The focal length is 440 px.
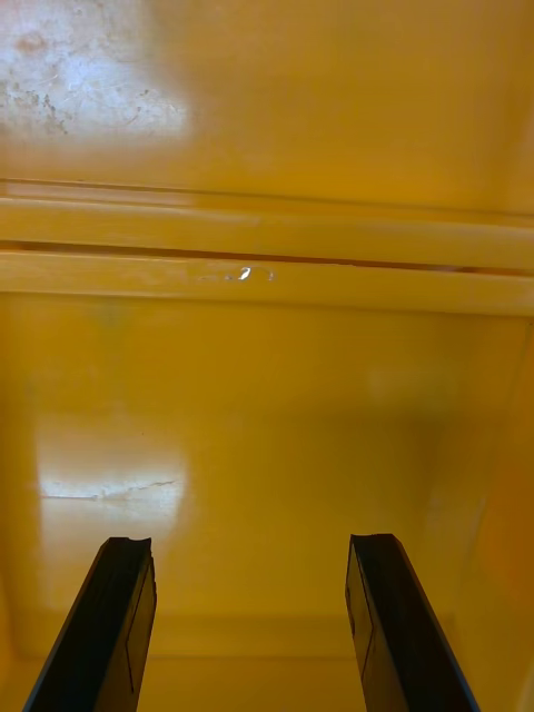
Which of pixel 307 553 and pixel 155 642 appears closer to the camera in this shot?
pixel 307 553

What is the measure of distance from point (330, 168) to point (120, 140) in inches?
3.85

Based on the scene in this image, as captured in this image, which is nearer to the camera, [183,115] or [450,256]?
[450,256]

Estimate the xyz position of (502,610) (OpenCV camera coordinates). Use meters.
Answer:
(0.147, 0.158, 0.258)

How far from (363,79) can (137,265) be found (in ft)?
0.436

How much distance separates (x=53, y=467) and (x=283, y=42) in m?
0.250

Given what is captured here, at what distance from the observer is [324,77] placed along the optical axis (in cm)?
19.2

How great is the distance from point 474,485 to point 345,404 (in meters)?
0.100

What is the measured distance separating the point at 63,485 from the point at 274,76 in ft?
0.805

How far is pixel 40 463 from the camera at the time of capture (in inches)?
9.95

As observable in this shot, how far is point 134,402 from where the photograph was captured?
9.49 inches

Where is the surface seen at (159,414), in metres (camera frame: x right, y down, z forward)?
(-0.054, 0.039, 0.244)

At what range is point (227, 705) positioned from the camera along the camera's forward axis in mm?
290

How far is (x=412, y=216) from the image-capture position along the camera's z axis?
0.687 ft

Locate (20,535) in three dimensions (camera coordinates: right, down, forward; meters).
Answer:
(-0.147, 0.119, 0.270)

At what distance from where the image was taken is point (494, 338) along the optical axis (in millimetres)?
235

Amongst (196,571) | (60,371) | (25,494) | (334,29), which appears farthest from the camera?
(196,571)

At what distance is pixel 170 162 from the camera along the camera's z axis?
0.664 feet

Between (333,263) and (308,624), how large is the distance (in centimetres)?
26.4

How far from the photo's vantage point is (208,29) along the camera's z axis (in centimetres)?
18.5

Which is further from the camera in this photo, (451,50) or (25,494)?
(25,494)

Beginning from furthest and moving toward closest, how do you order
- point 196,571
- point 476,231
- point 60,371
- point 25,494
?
point 196,571, point 25,494, point 60,371, point 476,231

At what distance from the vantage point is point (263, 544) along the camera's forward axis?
27.5cm
